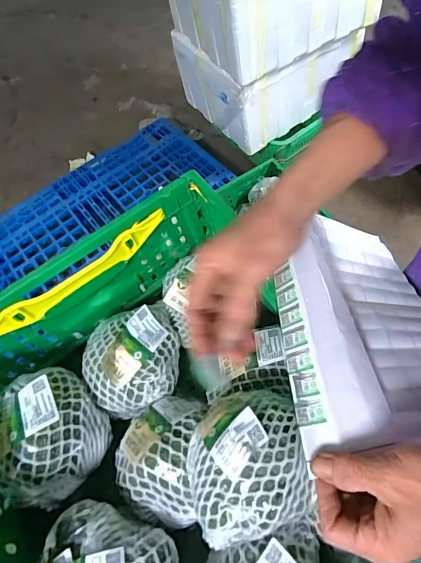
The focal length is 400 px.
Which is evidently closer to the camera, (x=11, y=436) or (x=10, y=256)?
(x=11, y=436)

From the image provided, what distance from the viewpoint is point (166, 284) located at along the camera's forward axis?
2.066ft

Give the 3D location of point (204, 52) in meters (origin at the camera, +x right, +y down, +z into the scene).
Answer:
(-0.026, -0.779, 1.238)

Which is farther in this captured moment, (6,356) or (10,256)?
(10,256)

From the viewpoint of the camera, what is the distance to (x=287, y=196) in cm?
30.6

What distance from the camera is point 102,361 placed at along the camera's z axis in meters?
0.563

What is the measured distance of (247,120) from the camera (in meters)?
1.275

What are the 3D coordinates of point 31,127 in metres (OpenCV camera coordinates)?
(-0.940, -0.826, 2.102)

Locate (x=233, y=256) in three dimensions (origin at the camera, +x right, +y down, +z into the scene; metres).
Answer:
(0.018, -0.023, 0.309)

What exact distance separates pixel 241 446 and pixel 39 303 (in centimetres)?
30.2

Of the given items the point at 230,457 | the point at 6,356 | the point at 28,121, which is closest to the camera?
the point at 230,457

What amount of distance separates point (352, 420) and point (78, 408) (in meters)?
0.339

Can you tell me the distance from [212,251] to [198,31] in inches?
46.74

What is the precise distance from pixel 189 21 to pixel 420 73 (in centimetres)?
117.9

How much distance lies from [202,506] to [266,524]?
0.062 metres

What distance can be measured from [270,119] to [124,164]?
2.355 ft

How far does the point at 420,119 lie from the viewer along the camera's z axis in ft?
0.972

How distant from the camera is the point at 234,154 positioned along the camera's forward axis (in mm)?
1817

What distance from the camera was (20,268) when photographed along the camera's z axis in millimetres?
1621

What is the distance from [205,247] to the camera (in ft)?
1.040

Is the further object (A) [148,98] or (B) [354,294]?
(A) [148,98]

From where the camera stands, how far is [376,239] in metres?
0.553

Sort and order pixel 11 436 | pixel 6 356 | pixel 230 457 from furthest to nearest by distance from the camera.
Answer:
pixel 6 356, pixel 11 436, pixel 230 457
